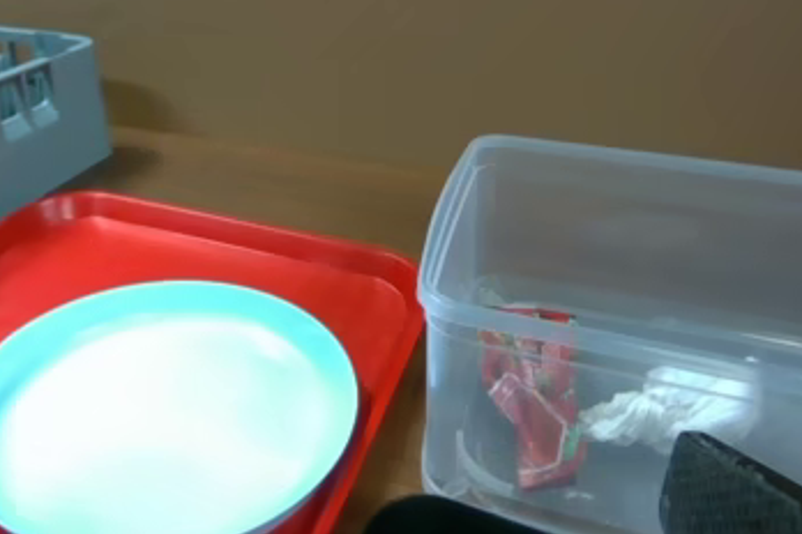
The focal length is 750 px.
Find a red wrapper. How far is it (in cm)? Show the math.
Location: (524, 364)
Opposite edges: (502, 410), (575, 401)
Span in the image = √((575 - 502)² + (410 - 401)²) = 74 px
Physical span ≈ 2.8 cm
Depth = focal length · physical span / span in the image = 750 · 2.8 / 74 = 28.4 cm
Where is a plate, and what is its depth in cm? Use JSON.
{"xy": [155, 413], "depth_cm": 36.2}
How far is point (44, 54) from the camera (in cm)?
65.0
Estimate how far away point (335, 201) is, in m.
0.582
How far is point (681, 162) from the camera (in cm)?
39.1
